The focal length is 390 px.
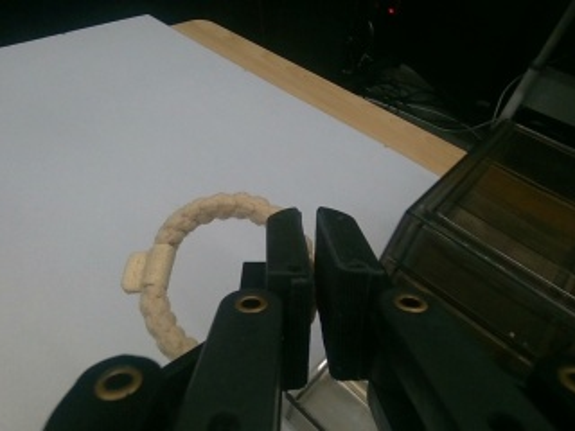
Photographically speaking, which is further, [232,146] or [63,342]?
[232,146]

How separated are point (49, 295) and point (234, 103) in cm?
26.5

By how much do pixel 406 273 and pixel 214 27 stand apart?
1.789ft

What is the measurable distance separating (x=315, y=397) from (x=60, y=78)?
41.1 centimetres

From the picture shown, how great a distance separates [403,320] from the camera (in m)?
0.065

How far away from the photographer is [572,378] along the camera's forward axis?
0.186 feet

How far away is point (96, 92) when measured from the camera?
397 mm

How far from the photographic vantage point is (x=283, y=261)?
0.254ft

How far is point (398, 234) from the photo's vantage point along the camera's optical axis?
189 millimetres

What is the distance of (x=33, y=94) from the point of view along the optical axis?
0.380m

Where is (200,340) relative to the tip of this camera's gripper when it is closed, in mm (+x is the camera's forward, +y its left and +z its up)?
(115, 54, -67)

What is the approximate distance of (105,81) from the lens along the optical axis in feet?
1.361

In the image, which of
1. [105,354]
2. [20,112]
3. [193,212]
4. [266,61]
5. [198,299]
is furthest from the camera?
[266,61]

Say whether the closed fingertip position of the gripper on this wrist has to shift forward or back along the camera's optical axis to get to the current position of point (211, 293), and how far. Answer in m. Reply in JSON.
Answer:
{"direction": "forward", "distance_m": 0.137}

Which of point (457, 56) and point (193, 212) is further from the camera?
point (457, 56)

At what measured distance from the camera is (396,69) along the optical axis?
206.4 cm

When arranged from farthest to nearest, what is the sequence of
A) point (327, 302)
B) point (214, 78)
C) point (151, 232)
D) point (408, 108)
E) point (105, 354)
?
point (408, 108) → point (214, 78) → point (151, 232) → point (105, 354) → point (327, 302)

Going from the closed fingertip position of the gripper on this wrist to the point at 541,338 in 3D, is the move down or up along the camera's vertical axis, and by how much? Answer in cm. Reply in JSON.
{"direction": "down", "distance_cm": 4.4}

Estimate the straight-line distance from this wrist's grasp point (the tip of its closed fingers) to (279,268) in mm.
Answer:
38

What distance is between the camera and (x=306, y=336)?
7.5 centimetres

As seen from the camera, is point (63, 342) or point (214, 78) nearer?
point (63, 342)

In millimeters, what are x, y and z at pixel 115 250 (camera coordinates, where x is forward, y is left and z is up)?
(263, 118, -24)

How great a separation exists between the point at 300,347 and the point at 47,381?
0.188 metres

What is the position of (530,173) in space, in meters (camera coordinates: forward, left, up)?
(0.253, -0.153, 0.027)

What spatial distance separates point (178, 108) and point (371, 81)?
1.775m

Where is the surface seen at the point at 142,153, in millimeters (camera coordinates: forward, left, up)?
(339, 128, 55)

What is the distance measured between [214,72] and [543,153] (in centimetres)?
34.8
